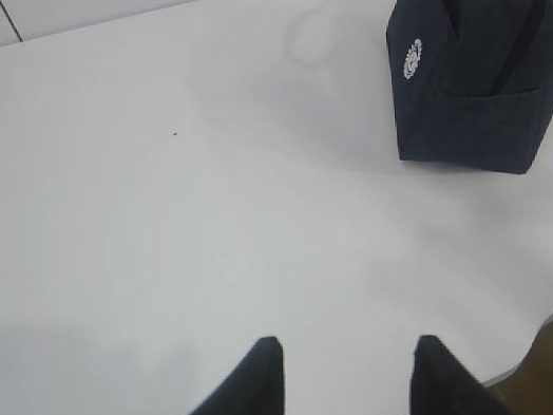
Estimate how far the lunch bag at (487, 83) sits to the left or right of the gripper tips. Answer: 4.4 inches right
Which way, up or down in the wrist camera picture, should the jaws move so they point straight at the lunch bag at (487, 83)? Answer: up
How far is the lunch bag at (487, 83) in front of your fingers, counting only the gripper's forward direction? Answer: 12.6 inches
